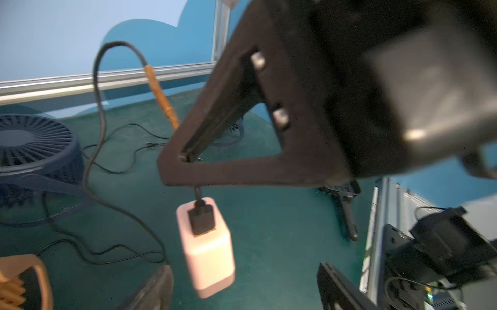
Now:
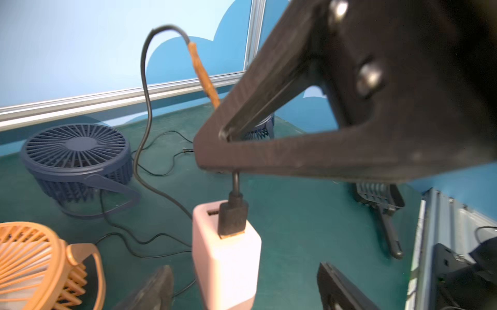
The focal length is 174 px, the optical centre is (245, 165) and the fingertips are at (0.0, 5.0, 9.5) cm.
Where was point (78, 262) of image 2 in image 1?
[9, 277]
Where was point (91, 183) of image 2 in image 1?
[27, 184]
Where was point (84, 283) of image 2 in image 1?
[21, 301]
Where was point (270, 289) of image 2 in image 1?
[241, 281]
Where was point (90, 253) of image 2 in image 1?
[29, 266]
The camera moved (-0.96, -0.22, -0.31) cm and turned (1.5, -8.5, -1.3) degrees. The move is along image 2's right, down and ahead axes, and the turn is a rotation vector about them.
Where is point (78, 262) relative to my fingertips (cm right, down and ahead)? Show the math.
In image 1: (9, 277)
Lens distortion: small
With the camera's turn undone = (9, 277) rotated by (-1.5, 8.5, 1.3) degrees = (66, 260)
Parallax in x = 66 − 78 = -12 px
Pixels from centre = 66 − 245 = -179 px
Depth = (focal length × move right − pixels from centre × move ahead) / parallax = (174 × (-0.96) − (-179) × (-0.31)) / (-12) = (-167.04 − 55.49) / (-12) = -222.53 / (-12) = 18.5 cm
Right of the camera ≈ -17.9 cm
Down from the camera ≈ 9.6 cm
From the fingertips = (right, down, depth) − fingertips = (-17.9, 9.6, 18.5) − (0.0, 5.0, 9.5) = (-17.9, 4.6, 9.0) cm
Between the fingers? no
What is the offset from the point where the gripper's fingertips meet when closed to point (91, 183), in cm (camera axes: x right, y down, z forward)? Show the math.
In image 1: (27, 184)
Lens distortion: small
With the camera's turn undone = (27, 184) rotated by (-1.5, 8.5, 1.3) degrees = (83, 181)
Parallax in x = 83 − 91 = -8 px, too small to triangulate
Depth by eye ≈ 23.9 cm
Right of the camera ≈ -21.1 cm
Down from the camera ≈ 2.2 cm
From the fingertips = (right, down, depth) − fingertips = (-21.1, 2.2, 23.9) − (0.0, 5.0, 9.5) = (-21.1, -2.8, 14.4) cm
Between the fingers? no
